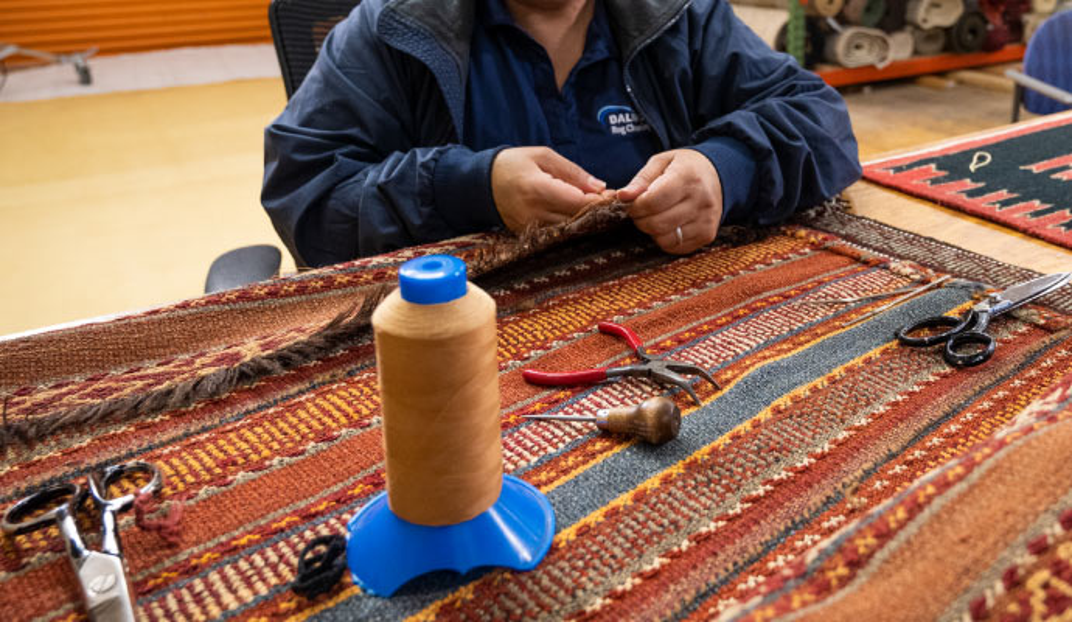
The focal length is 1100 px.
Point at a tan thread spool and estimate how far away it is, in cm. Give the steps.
Position in the image: (438, 405)
Endpoints: (435, 305), (445, 523)
Size in the image = sqrt((445 - 435)^2 + (523 - 305)^2) = 218 px
True size: about 12.4 cm
Distance from the camera = focal length * true size / size in the image = 1100 * 12.4 / 218 = 62.6 cm
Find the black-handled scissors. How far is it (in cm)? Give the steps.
Position in the image: (976, 322)
Endpoints: (904, 344), (1071, 274)
Size in the image = sqrt((1071 - 904)^2 + (344 - 274)^2) = 181 px
True size: about 15.2 cm
Distance from the camera = focal length * true size / size in the image = 1100 * 15.2 / 181 = 92.4 cm
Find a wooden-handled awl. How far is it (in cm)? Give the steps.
Position in the image: (634, 420)
Endpoints: (525, 417), (679, 420)
Size in the image = sqrt((679 - 525)^2 + (420 - 417)^2) = 154 px
True size: about 11.1 cm
Distance from the camera = focal length * true size / size in the image = 1100 * 11.1 / 154 = 79.3 cm
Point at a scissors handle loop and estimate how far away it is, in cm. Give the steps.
Position in the image: (934, 324)
Endpoints: (897, 339), (974, 317)
Size in the image = sqrt((974 - 897)^2 + (339 - 317)^2) = 80 px
True size: about 6.9 cm
Distance from the camera = focal length * true size / size in the image = 1100 * 6.9 / 80 = 94.9 cm
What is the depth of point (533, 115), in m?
1.26
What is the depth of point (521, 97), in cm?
125.5
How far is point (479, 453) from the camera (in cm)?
64.4
